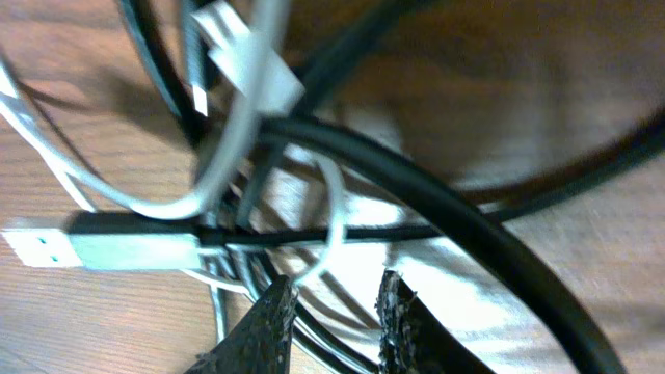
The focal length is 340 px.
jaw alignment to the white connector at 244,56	left 1.8 cm; up 6.6 cm
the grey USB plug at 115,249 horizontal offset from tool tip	left 6.4 cm
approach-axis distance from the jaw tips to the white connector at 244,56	0.6 cm
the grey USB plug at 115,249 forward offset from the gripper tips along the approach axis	1.1 cm
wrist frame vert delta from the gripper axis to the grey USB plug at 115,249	up 1.2 cm
